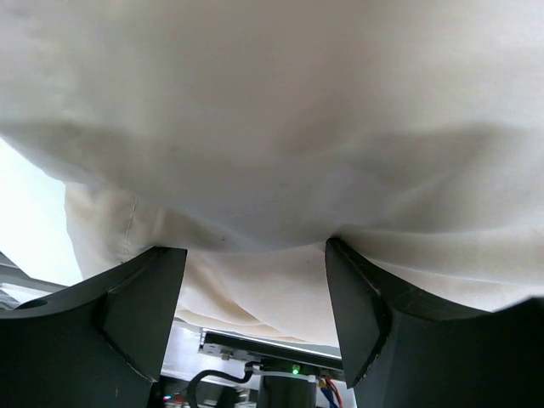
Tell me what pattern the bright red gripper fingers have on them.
The gripper fingers are black and plain.

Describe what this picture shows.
Two black gripper fingers are in front of a large piece of cream cloth with soft folds, with some electronics and cables visible below it.

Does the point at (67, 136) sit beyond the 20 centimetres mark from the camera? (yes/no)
no

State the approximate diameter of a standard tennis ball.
A standard tennis ball is about 6.7 centimetres in diameter.

